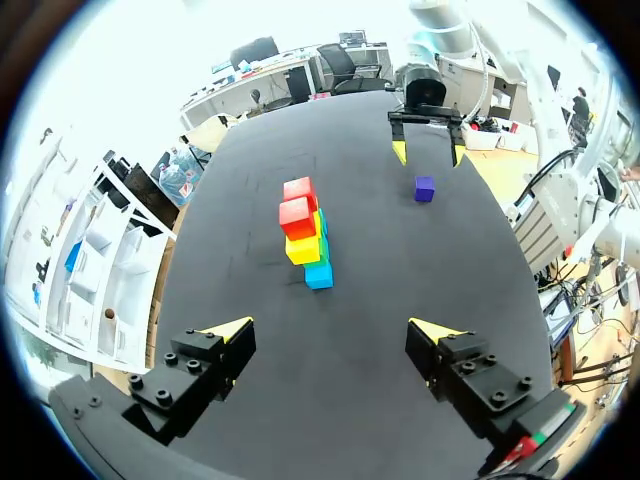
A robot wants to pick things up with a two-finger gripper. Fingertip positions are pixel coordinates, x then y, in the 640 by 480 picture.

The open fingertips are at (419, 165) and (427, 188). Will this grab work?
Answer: No

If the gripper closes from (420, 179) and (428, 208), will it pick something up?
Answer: Yes

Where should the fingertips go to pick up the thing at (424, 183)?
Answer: [[407, 191], [437, 194]]

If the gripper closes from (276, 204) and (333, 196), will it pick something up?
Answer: Yes

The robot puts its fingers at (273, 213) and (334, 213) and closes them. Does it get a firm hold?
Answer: Yes

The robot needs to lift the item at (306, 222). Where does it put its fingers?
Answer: [[274, 224], [332, 208]]

